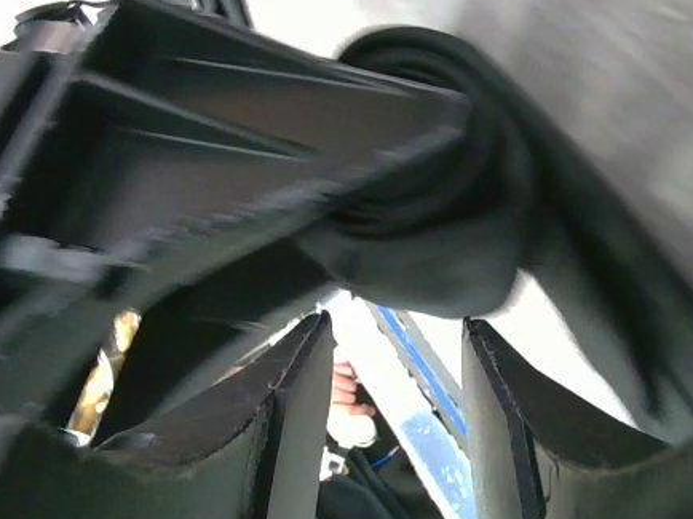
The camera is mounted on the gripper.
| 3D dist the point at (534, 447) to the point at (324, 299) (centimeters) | 10 |
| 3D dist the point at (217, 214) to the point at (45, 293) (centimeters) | 3 |
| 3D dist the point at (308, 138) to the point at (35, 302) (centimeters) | 6 |
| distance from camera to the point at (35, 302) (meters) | 0.11 |
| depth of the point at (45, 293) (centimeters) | 11 |
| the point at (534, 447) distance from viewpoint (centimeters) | 7 |
